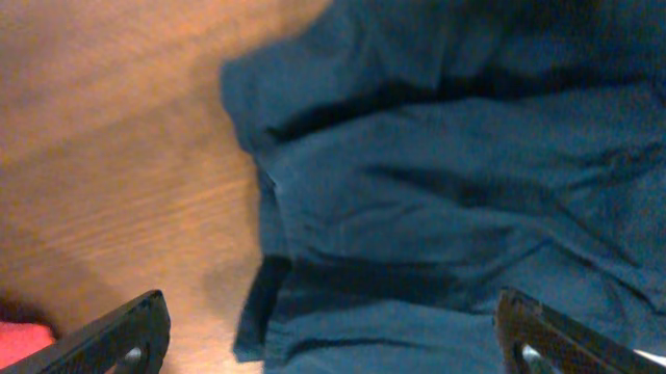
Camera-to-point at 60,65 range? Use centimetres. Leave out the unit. 28.2
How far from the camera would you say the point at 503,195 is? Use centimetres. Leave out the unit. 25.0
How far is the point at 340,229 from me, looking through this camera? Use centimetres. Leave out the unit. 25.8
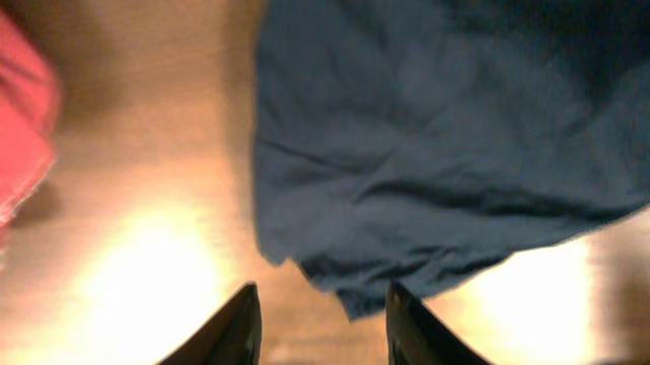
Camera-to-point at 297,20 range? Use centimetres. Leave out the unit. 22.6
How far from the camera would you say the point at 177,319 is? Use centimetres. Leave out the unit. 33.2
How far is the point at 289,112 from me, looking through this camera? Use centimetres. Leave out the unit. 24.8
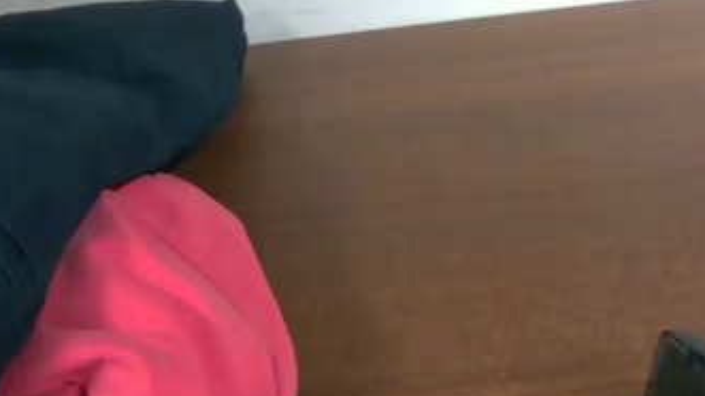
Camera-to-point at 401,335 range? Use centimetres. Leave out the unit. 32.4
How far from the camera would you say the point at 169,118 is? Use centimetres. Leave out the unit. 36.4
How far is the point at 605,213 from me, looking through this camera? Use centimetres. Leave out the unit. 37.5
